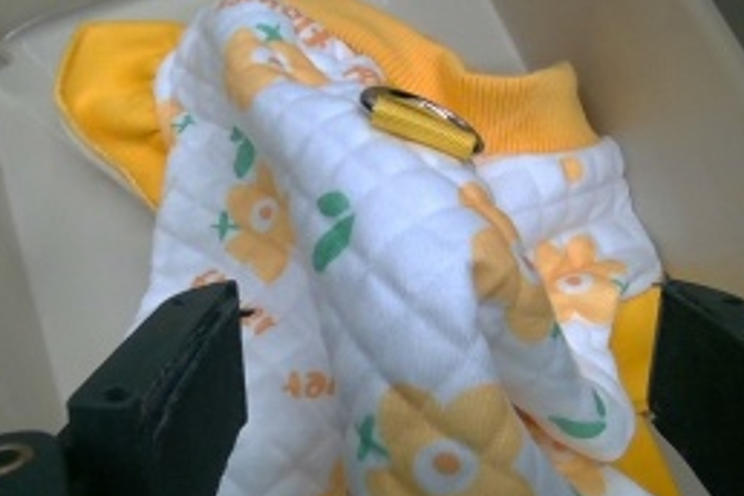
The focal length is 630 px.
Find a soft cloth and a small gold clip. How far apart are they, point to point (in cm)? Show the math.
Soft cloth: pixel (422, 373), depth: about 9.3 cm
Small gold clip: pixel (422, 119), depth: about 11.5 cm
Gap in the image plane: about 4.4 cm
Depth gap = 11.5 - 9.3 = 2.2 cm
Straight-line distance = sqrt(gap in the image plane^2 + depth gap^2) = sqrt(4.4^2 + 2.2^2) = 4.9 cm
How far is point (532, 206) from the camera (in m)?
0.155
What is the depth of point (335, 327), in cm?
10.6
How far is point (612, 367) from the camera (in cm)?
15.1
